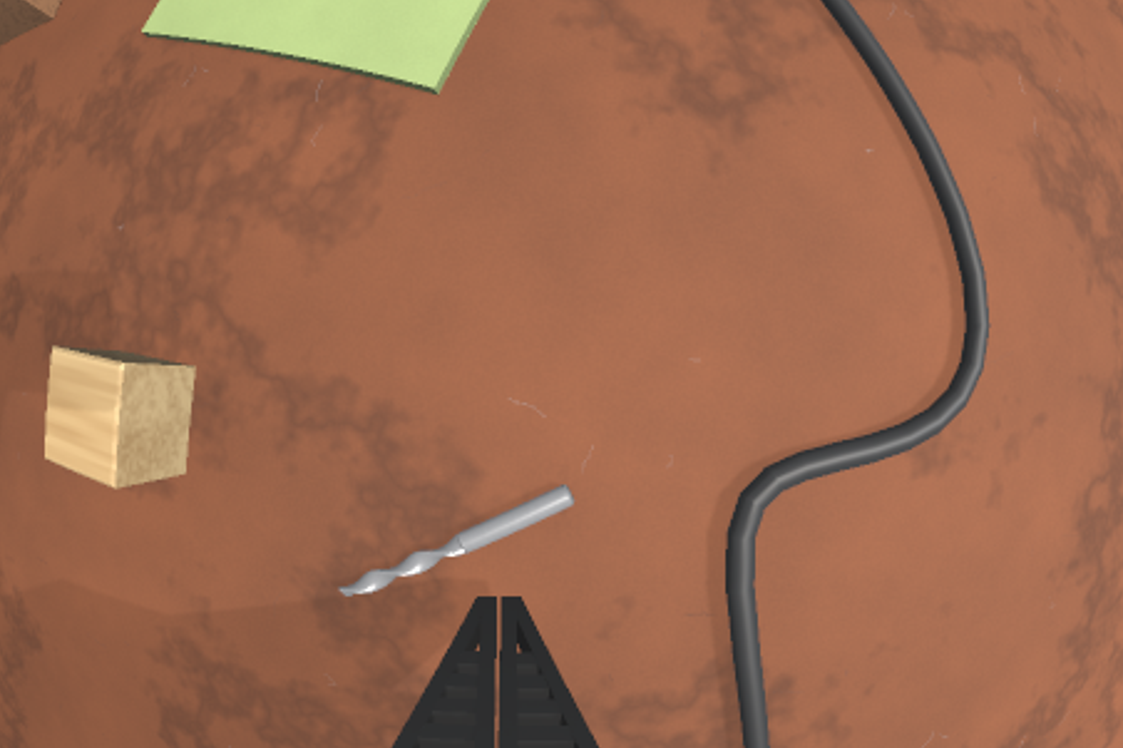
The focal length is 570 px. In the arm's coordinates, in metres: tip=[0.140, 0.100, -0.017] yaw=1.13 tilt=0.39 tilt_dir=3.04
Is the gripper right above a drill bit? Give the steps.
Drill bit: at (468, 540)
Spot straight below the gripper: (504, 591)
Offset right in the picture: about -0.007 m
Offset up in the picture: about 0.013 m
Picture right, in the arm's axes = (cos(yaw), sin(yaw)) = (cos(1.13), sin(1.13)) = (0.427, 0.904)
Picture up, in the arm's axes = (-sin(yaw), cos(yaw)) = (-0.904, 0.427)
Move = offset right * picture right + offset up * picture up = -0.007 * (0.427, 0.904) + 0.013 * (-0.904, 0.427) = (-0.015, -0.001) m
Goal = tip + move = (0.140, 0.100) + (-0.015, -0.001) = (0.125, 0.099) m
Distance to move = sqrt((-0.015)^2 + (-0.001)^2) = 0.015 m
Lined up (within 0.02 m)? 0.015 < 0.02, so yes
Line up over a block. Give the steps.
Block: at (118, 416)
Spot straight below the gripper: (504, 591)
Offset right in the picture: about -0.080 m
Offset up in the picture: about 0.036 m
Picture right, in the arm's axes = (cos(yaw), sin(yaw)) = (cos(1.13), sin(1.13)) = (0.427, 0.904)
Picture up, in the arm's axes = (-sin(yaw), cos(yaw)) = (-0.904, 0.427)
Move = offset right * picture right + offset up * picture up = -0.080 * (0.427, 0.904) + 0.036 * (-0.904, 0.427) = (-0.067, -0.057) m
Goal = tip + move = (0.140, 0.100) + (-0.067, -0.057) = (0.073, 0.043) m
Distance to move = sqrt((-0.067)^2 + (-0.057)^2) = 0.088 m
Lined up to begin with (within 0.02 m)? 0.088 >= 0.02, so no
